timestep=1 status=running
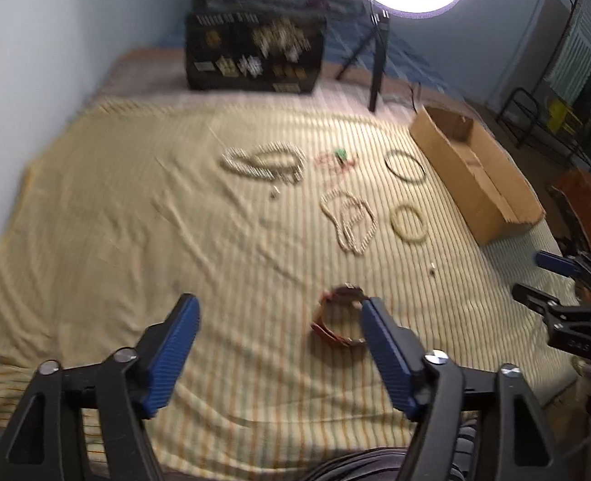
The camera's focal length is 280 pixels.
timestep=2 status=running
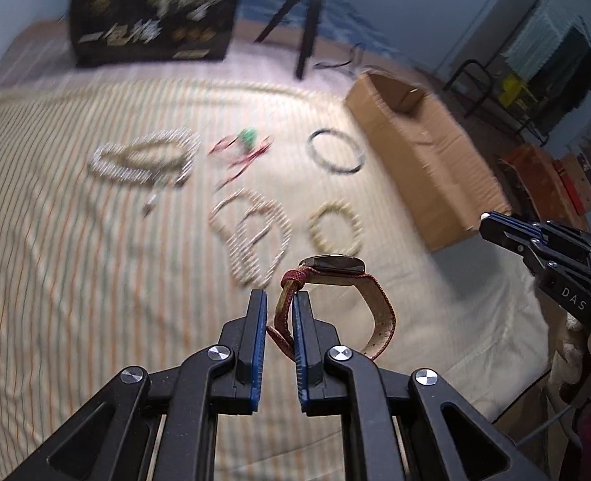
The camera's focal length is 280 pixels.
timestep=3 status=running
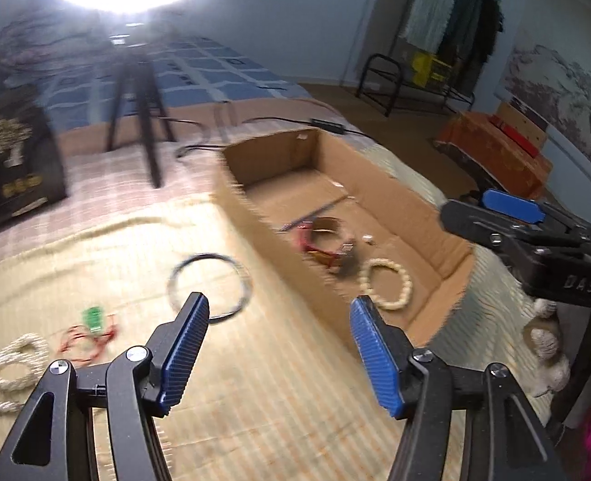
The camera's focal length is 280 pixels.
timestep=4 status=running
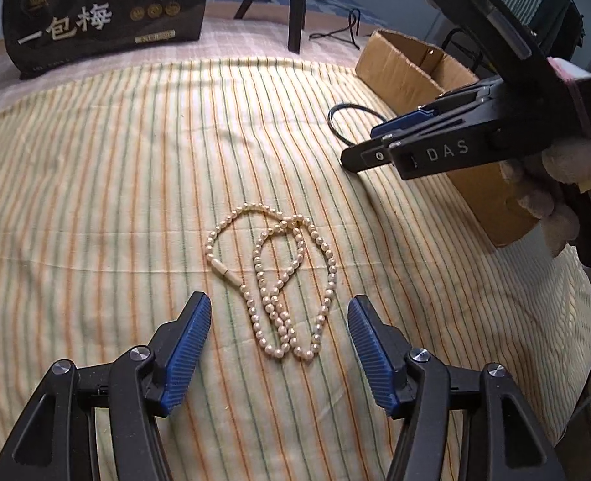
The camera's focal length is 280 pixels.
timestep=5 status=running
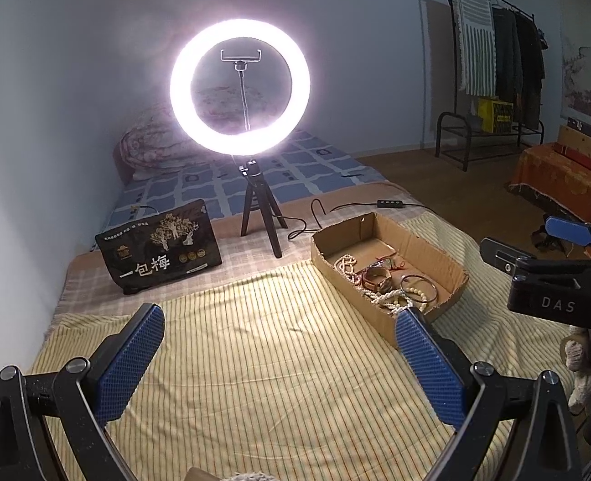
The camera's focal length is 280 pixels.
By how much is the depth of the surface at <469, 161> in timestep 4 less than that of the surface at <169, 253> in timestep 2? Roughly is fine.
4 in

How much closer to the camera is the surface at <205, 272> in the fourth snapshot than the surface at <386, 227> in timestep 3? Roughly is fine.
8 in

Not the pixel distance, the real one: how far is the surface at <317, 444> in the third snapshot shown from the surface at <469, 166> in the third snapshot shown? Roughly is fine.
Around 68 in

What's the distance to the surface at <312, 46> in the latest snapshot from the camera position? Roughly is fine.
Around 60 in

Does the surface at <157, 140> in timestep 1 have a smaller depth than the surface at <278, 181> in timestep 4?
No

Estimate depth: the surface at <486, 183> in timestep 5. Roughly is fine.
Around 61 in

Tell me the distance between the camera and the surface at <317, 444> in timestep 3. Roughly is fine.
Around 7 in

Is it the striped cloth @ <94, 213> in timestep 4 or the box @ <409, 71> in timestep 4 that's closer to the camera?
The striped cloth

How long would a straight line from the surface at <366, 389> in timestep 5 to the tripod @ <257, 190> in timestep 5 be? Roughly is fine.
Around 16 in

